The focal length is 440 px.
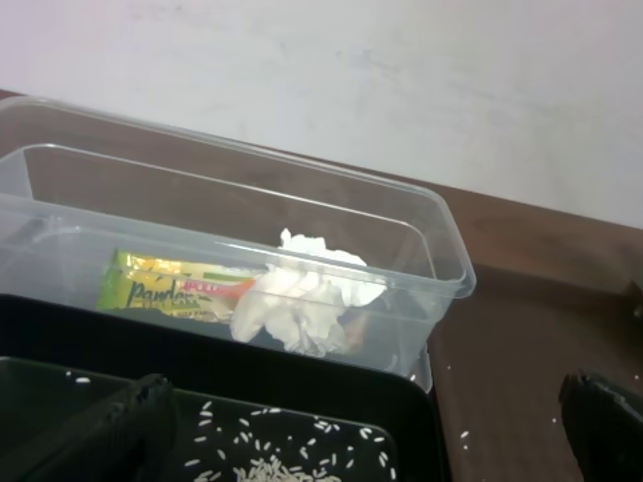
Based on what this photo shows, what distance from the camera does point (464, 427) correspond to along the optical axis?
28.5 centimetres

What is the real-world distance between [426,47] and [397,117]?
0.304 ft

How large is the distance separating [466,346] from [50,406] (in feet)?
0.940

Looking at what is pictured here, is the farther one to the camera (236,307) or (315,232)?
(315,232)

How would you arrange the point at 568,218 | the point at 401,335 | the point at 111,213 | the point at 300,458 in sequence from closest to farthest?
the point at 300,458 → the point at 401,335 → the point at 111,213 → the point at 568,218

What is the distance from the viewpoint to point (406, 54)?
1.748 feet

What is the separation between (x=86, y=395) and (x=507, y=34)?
1.843 ft

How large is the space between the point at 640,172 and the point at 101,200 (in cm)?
70.3

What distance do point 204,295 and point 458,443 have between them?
187 mm

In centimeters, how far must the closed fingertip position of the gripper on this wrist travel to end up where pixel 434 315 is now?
17.7

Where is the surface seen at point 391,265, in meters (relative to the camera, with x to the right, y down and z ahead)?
(0.062, 0.021, 0.374)

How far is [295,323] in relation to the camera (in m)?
0.271

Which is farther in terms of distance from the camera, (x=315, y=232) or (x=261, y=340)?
(x=315, y=232)

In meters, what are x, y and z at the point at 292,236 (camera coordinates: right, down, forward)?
(-0.023, -0.004, 0.377)

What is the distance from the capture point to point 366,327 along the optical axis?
0.268 metres

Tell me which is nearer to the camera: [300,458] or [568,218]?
[300,458]

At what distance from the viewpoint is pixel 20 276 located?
25.9cm

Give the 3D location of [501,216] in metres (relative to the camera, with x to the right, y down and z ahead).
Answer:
(0.251, -0.035, 0.582)

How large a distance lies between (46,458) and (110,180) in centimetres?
32.9

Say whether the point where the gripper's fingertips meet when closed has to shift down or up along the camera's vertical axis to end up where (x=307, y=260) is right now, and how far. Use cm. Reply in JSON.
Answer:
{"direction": "up", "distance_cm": 2.3}

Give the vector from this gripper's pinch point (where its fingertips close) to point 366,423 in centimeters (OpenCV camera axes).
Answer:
(2.0, 8.1, 17.6)

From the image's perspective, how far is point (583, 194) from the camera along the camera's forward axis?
2.063 ft

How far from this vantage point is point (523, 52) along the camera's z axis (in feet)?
1.726

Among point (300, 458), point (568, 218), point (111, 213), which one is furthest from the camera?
point (568, 218)

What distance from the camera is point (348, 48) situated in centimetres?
53.3

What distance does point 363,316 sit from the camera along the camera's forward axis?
262 mm

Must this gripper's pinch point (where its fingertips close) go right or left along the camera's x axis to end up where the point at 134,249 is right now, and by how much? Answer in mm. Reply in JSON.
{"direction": "left", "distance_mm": 108}
